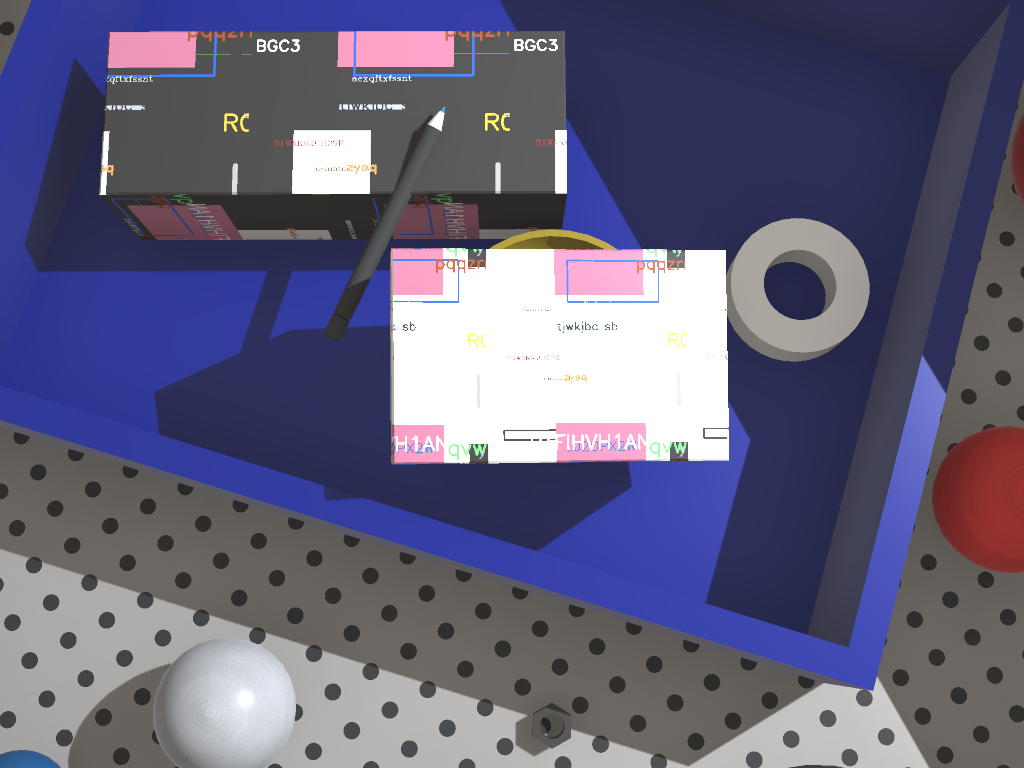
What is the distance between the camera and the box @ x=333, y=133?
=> 528 mm
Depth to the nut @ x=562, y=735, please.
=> 539 mm
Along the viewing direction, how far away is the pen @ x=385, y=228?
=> 523 mm
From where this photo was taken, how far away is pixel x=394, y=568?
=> 560 mm
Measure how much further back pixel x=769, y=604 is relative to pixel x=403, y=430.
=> 89 mm
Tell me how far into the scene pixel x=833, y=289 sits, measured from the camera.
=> 568 mm
